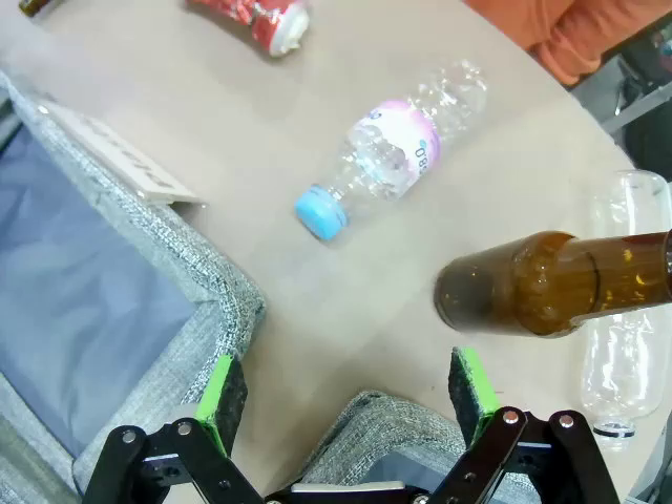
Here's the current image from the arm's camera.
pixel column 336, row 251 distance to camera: 260 mm
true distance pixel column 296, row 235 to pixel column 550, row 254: 162 mm
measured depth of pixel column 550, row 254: 152 mm
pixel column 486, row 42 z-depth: 305 mm
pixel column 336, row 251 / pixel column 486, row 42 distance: 252 mm
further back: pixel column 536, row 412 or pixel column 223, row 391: pixel column 536, row 412
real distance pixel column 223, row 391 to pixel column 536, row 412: 264 mm
